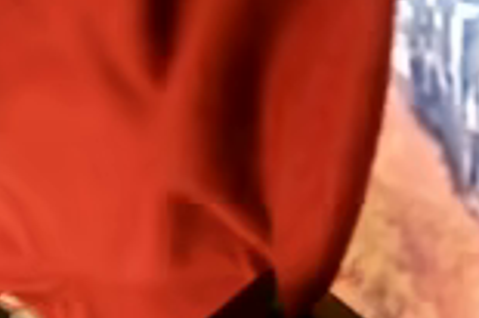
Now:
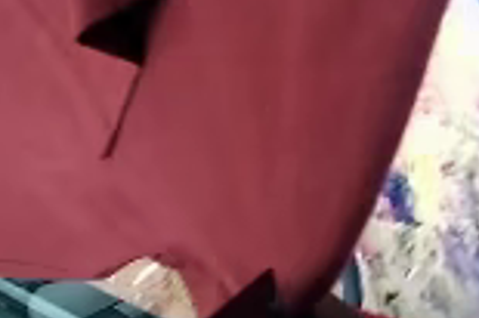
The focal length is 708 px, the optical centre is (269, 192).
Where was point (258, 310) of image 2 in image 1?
on the gripper
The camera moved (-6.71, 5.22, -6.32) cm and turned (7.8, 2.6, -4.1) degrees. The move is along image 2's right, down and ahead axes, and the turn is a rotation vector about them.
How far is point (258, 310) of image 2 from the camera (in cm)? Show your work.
Match in image 1: it moves with the camera, so can't triangulate
Depth by eye ≈ 13.8 cm
